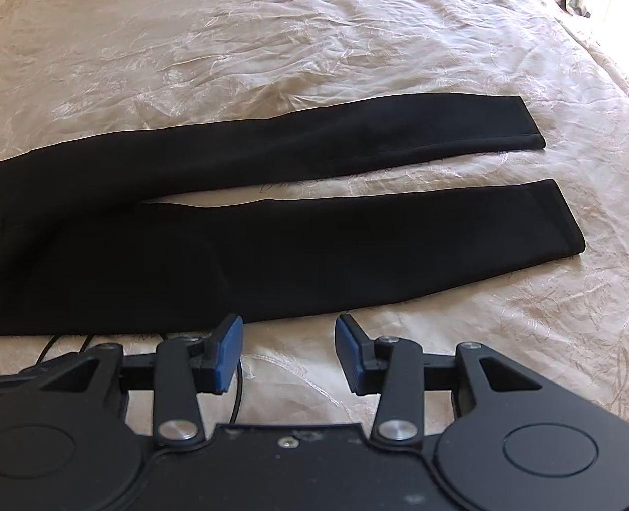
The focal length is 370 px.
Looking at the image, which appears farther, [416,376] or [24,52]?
[24,52]

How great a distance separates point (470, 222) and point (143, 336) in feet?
1.108

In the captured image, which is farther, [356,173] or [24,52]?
[24,52]

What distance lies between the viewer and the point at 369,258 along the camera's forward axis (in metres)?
0.349

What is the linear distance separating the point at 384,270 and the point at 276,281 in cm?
10.1

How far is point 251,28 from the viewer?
0.566 m

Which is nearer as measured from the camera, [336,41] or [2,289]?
[2,289]

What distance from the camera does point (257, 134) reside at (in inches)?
17.25

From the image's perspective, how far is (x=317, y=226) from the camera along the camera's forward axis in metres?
0.368

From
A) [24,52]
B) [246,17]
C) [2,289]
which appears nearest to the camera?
[2,289]

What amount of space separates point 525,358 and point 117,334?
0.372 m

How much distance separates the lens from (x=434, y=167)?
1.305 feet

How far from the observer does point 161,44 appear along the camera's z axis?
0.579 meters

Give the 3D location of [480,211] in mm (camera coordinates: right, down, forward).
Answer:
(173, -44, 359)

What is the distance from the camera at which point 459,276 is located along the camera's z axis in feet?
1.084

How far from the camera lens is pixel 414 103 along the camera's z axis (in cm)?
43.9

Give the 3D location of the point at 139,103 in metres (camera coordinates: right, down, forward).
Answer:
(-0.260, -0.225, 0.481)

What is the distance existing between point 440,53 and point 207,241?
448mm

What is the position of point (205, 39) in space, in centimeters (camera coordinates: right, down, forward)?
(-19.1, -38.4, 56.5)

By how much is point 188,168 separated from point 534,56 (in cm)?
60.0

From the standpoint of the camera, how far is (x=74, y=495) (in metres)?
0.037

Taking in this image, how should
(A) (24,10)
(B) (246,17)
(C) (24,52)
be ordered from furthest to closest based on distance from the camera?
(A) (24,10) > (C) (24,52) > (B) (246,17)

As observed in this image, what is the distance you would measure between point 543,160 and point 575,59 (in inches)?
13.46
